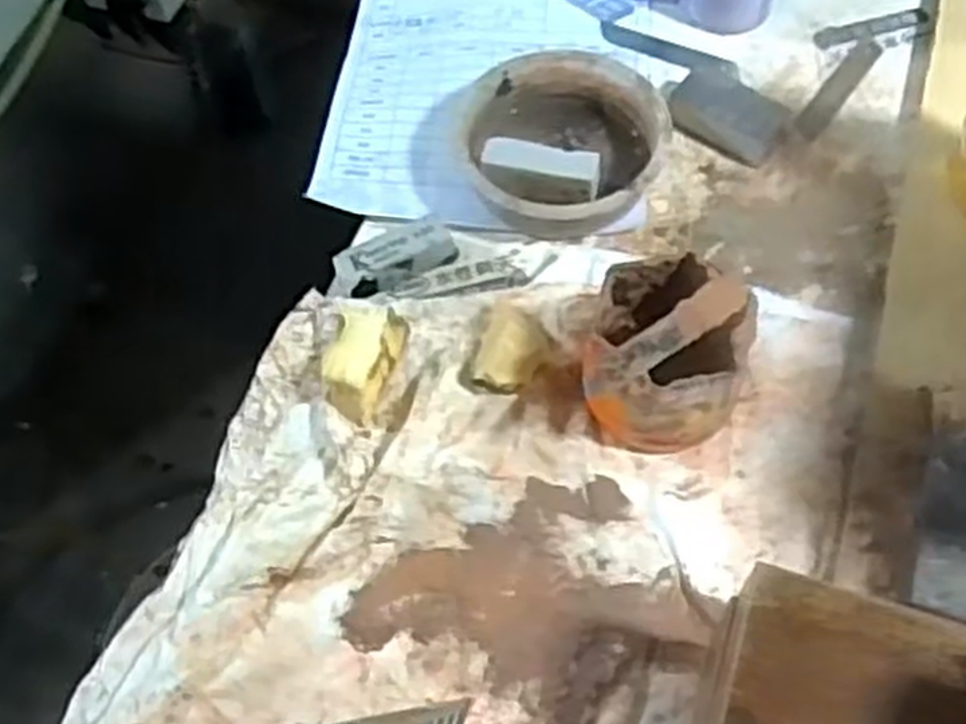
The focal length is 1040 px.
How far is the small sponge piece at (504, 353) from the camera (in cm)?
56.2
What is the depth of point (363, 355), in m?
0.549
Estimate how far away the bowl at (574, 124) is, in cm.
64.0
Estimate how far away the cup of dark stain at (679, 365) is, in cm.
53.3
